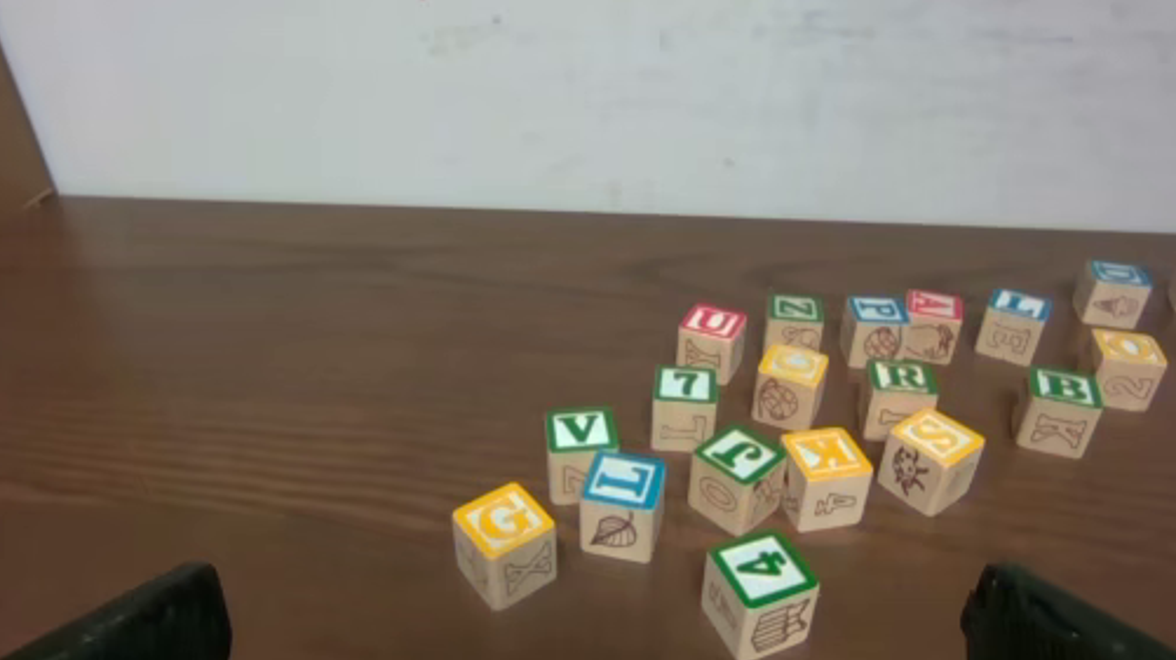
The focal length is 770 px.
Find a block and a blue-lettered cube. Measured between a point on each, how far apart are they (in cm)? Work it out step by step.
Block: at (759, 595), depth ≈ 26.1 cm
Blue-lettered cube: at (623, 487), depth ≈ 30.5 cm
Offset across the image ≈ 5.3 cm
Depth offset = 30.5 - 26.1 = 4.4 cm
Total distance = sqrt(offset across the image^2 + depth offset^2) = sqrt(5.3^2 + 4.4^2) = 6.9 cm
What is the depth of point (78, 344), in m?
0.456
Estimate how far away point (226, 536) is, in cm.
32.5
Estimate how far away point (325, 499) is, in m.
0.344
